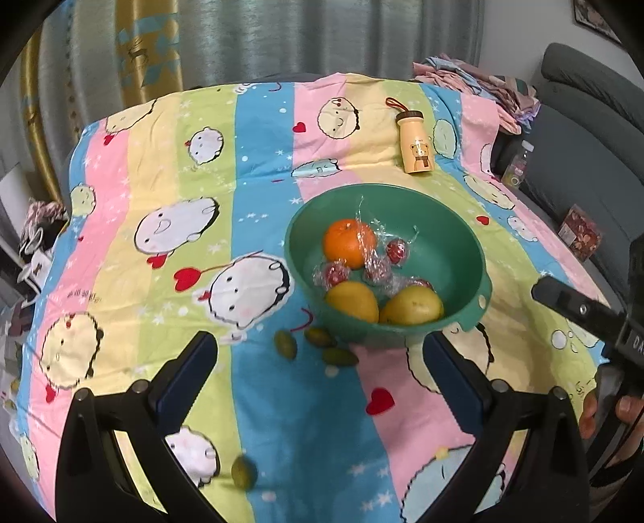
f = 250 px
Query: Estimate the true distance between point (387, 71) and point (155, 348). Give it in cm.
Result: 119cm
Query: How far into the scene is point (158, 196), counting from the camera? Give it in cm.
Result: 42cm
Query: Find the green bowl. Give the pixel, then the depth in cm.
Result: (463, 250), 25cm
